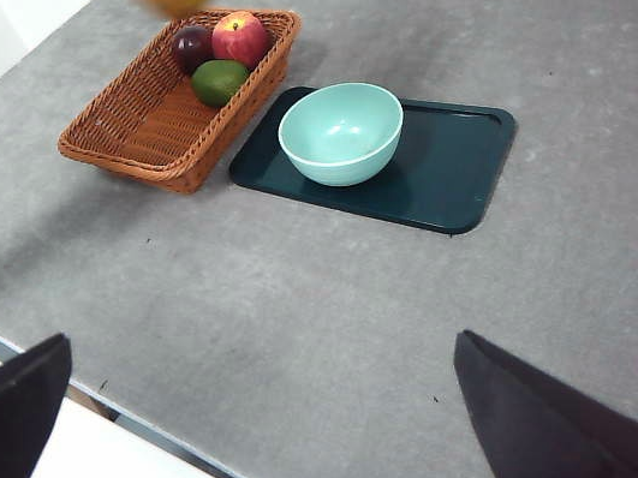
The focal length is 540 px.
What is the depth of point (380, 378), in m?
0.412
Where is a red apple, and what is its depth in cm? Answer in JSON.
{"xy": [242, 40], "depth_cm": 64.4}
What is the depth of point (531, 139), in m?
0.524
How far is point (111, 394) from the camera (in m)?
0.463
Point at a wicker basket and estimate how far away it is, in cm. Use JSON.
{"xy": [145, 130], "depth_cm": 68.2}
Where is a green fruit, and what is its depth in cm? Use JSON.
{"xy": [218, 79], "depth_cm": 63.0}
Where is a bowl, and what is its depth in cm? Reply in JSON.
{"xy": [340, 133], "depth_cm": 57.0}
